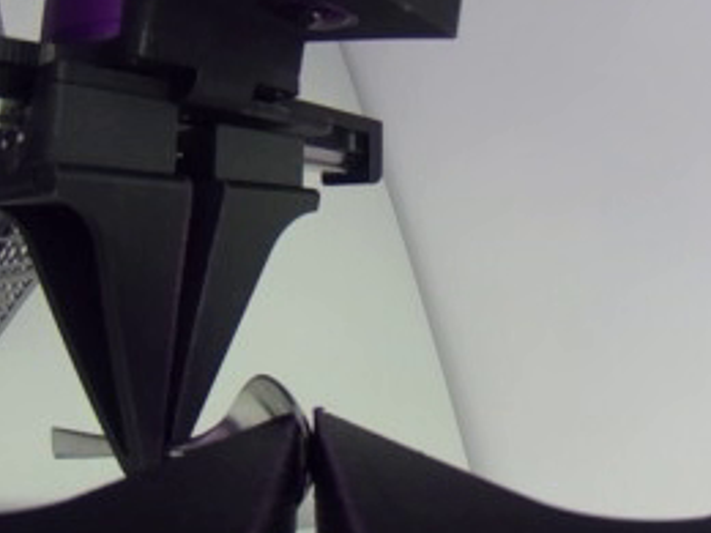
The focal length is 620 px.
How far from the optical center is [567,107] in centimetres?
68.8

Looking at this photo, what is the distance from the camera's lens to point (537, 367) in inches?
25.88

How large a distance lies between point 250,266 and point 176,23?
5.7cm

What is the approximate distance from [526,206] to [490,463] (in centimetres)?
29.7

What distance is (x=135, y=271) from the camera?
0.382 feet

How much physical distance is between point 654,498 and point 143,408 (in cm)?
56.4

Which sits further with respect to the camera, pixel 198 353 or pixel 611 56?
pixel 611 56

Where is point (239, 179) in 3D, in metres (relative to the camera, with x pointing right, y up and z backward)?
(-0.026, 0.020, -0.136)

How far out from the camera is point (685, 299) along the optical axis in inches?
21.74

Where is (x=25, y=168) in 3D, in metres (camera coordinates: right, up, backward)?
(-0.063, 0.019, -0.106)

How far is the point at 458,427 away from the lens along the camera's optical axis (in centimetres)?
69.7

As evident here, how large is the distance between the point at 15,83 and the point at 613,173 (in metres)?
0.632

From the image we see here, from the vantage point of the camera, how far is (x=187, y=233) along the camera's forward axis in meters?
0.134

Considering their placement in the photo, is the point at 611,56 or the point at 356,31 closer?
the point at 356,31

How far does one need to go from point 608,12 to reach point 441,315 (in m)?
0.429

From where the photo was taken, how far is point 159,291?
12.2cm

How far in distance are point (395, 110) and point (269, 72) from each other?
0.785 meters

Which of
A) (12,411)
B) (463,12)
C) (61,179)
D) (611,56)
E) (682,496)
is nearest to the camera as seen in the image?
(61,179)

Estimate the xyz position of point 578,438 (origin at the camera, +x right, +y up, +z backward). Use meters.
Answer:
(0.234, -0.179, -0.604)

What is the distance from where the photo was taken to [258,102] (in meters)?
0.137

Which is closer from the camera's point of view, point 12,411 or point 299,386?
point 12,411

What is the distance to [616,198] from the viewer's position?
2.055ft

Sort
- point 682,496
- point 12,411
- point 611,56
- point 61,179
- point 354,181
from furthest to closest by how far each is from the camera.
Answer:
point 611,56, point 682,496, point 12,411, point 354,181, point 61,179
